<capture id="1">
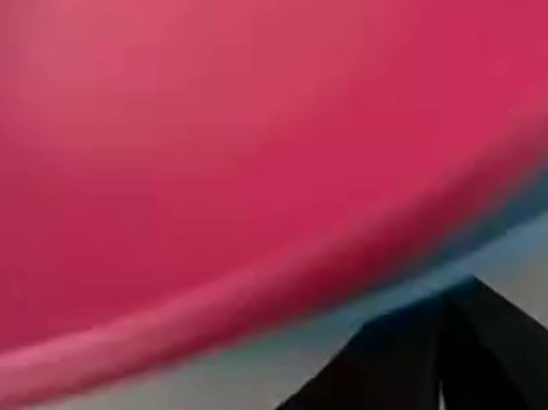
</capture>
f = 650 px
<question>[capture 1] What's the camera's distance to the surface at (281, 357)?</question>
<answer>around 4.5 in</answer>
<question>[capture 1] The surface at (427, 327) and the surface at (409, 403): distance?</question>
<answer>around 0.7 in</answer>
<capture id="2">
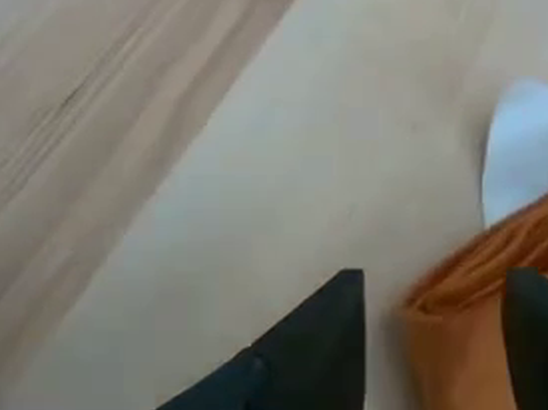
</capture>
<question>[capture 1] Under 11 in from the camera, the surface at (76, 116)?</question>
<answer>yes</answer>
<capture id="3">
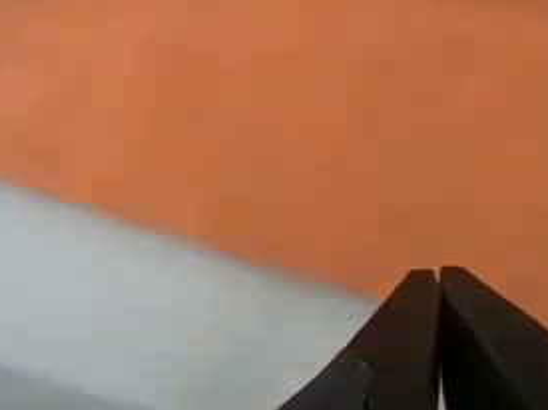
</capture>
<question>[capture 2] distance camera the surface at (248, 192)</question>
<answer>around 5.1 in</answer>
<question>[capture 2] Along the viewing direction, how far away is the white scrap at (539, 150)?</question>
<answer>around 6.2 in</answer>
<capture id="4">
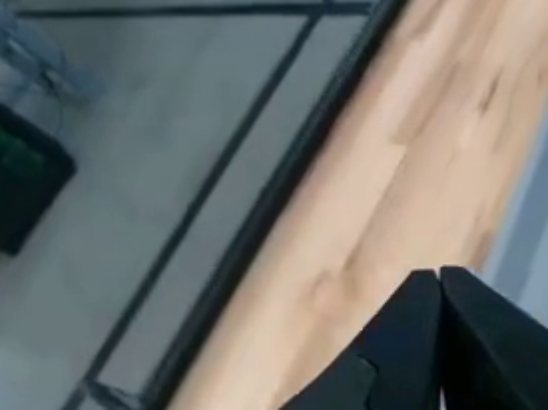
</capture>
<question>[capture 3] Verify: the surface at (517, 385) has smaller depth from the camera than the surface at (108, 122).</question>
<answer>yes</answer>
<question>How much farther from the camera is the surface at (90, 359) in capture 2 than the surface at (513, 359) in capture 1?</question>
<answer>1.8 in</answer>
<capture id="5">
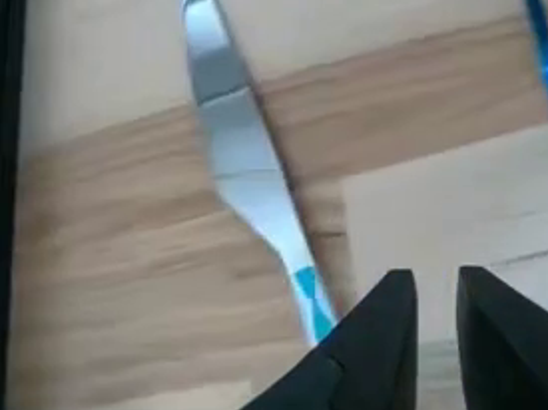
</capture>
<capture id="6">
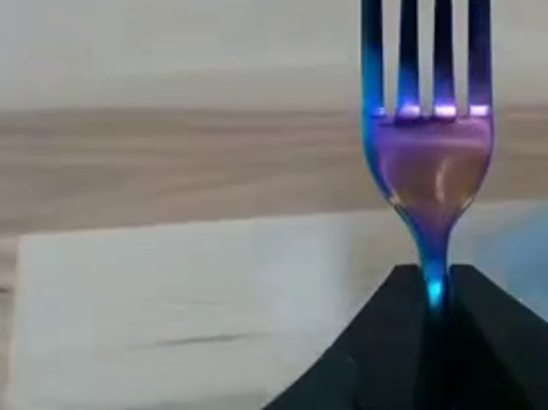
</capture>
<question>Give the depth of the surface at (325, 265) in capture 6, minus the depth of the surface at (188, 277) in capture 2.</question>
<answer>1.9 in</answer>
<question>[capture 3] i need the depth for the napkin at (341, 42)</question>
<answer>around 6.1 in</answer>
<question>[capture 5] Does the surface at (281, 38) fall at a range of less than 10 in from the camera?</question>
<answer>yes</answer>
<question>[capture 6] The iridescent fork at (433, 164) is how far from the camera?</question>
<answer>around 4.1 in</answer>
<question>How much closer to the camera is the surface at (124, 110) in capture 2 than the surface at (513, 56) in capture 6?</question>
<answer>2.4 in</answer>
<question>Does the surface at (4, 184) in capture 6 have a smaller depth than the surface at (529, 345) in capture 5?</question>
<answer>no</answer>
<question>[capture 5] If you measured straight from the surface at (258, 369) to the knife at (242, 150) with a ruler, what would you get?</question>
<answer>around 2.4 in</answer>
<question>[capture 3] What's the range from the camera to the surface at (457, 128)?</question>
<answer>around 5.6 in</answer>
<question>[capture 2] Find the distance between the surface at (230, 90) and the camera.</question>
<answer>around 5.2 in</answer>
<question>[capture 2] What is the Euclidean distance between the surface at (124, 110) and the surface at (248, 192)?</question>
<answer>around 1.1 in</answer>
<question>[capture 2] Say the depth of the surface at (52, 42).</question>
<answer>around 4.7 in</answer>
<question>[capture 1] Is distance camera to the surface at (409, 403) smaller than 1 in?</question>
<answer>no</answer>
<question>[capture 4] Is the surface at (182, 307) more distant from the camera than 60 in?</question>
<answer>yes</answer>
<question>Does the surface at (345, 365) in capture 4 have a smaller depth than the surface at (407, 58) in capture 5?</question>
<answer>yes</answer>
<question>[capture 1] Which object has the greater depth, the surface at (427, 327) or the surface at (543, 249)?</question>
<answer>the surface at (543, 249)</answer>
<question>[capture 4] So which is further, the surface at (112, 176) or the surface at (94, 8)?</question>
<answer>the surface at (94, 8)</answer>
